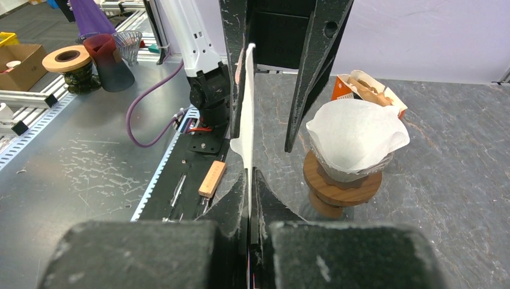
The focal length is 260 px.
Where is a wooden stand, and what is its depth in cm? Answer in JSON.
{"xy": [330, 198], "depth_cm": 31.4}
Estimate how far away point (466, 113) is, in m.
0.605
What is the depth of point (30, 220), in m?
0.465
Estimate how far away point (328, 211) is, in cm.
36.0
